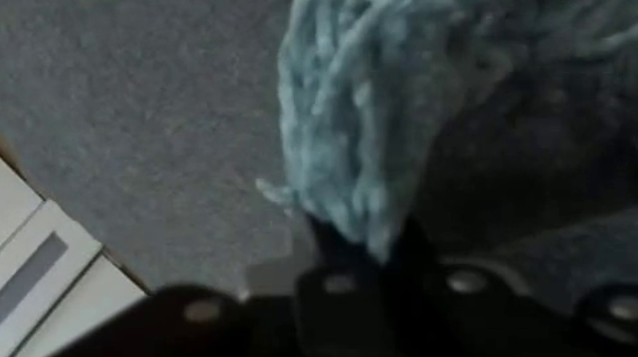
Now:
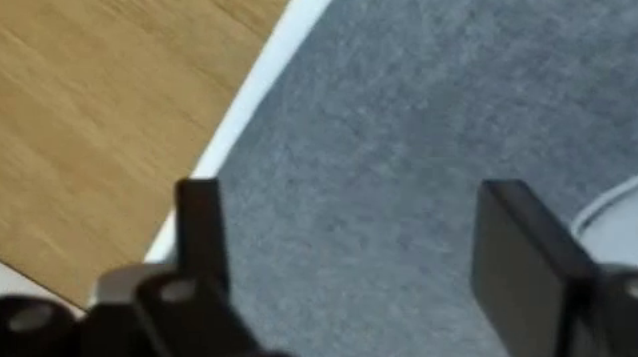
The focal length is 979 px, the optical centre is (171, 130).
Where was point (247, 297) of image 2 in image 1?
[52, 31]
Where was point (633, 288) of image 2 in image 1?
on the gripper
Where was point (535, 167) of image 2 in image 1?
out of view
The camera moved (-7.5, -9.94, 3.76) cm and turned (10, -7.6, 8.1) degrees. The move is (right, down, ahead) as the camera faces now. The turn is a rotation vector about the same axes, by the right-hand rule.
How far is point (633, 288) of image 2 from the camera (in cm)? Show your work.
Match in image 1: it moves with the camera, so can't triangulate
Depth ≈ 12.6 cm
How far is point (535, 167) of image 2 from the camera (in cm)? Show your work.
Match in image 1: out of view, so can't triangulate
Depth ≈ 78.3 cm
